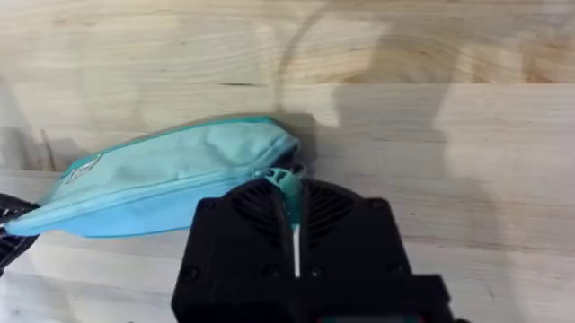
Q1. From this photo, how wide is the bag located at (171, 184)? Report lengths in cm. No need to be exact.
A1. 8 cm

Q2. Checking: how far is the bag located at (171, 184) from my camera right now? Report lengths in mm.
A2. 235 mm

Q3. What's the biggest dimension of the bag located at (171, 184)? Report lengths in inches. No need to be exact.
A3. 9 in

